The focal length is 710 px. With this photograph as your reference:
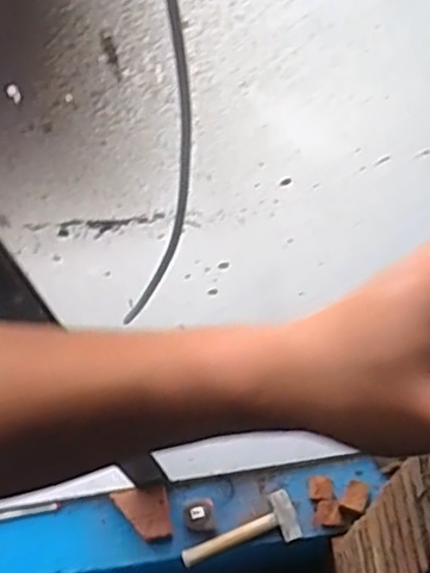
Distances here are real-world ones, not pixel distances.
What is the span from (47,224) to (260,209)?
0.177 metres

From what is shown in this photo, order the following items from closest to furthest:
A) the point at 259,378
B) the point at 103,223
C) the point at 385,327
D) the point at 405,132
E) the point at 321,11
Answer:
1. the point at 385,327
2. the point at 259,378
3. the point at 321,11
4. the point at 405,132
5. the point at 103,223

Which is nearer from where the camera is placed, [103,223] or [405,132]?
[405,132]

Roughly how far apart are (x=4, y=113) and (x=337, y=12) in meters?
0.220

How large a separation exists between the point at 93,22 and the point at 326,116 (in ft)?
0.581

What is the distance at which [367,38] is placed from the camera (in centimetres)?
46.1

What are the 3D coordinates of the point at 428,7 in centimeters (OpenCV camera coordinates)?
(13.0, -16.8, 44.5)

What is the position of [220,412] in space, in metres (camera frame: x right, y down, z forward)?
(0.002, 0.051, 0.283)

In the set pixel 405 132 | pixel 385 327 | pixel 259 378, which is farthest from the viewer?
pixel 405 132

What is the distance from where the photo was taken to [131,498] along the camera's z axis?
1.440 m

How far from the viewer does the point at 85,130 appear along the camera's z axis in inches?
19.91

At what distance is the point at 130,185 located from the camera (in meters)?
0.565

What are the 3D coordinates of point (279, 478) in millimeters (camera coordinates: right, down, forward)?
(137, 409, 1468)

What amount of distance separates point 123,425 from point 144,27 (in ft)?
0.815

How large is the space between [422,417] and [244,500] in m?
1.269

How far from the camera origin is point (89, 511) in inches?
57.92

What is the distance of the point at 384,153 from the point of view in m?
0.565

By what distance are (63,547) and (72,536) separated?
0.027 m

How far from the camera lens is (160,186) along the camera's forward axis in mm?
571

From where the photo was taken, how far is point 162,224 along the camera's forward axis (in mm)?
619

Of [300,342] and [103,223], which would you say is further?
[103,223]

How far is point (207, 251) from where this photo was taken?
65.6 centimetres
